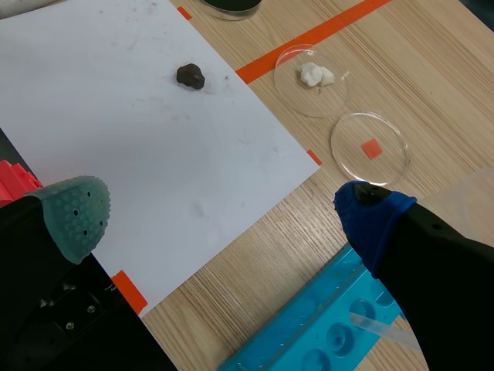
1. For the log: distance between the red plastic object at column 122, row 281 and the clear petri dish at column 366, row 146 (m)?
0.27
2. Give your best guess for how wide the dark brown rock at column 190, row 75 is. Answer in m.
0.03
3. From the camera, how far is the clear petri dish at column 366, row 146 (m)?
0.33
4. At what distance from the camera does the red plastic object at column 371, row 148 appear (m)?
0.33
